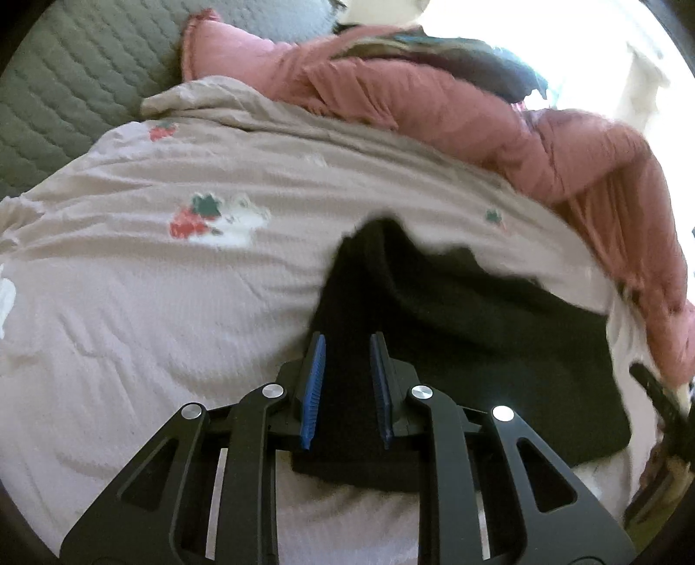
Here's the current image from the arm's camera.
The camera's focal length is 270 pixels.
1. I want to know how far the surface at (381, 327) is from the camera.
18.8 cm or so.
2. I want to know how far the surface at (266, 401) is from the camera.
7.1 cm or so.
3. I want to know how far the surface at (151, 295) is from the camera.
16.0 cm or so.
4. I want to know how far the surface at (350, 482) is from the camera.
11.6 cm or so.
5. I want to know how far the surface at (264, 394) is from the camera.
7.4 cm or so.
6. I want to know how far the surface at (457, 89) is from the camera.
40.5 cm or so.
